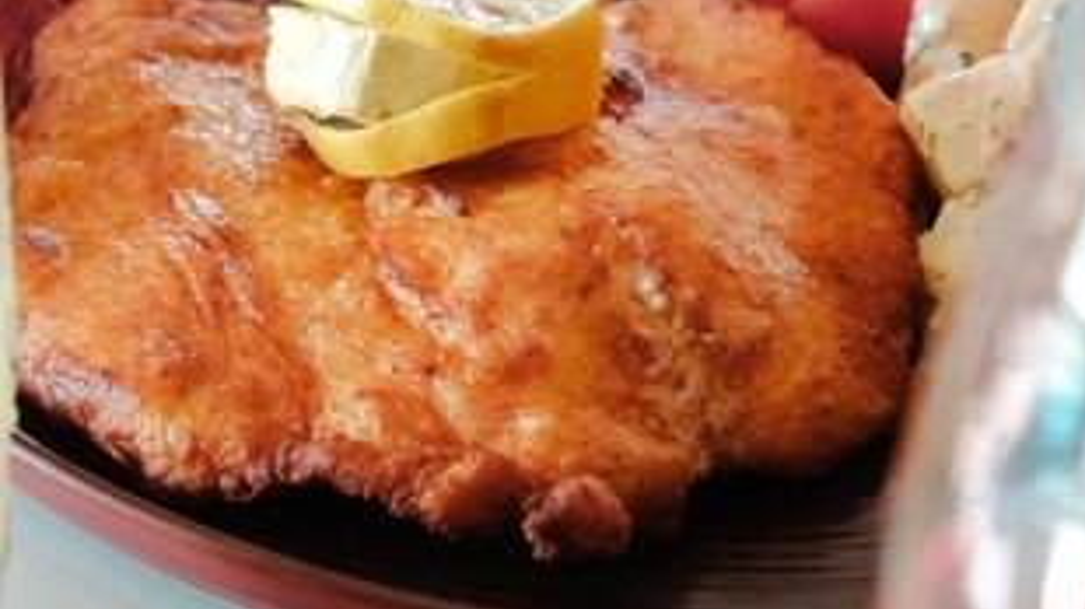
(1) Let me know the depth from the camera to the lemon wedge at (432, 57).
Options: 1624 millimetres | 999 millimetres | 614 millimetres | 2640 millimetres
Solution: 614 millimetres
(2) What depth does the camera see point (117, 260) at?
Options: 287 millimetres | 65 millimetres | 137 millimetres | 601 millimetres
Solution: 601 millimetres
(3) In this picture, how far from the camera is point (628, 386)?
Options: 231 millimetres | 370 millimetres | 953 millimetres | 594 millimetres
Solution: 594 millimetres
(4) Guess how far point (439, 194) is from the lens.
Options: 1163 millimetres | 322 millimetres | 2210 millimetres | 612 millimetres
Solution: 612 millimetres
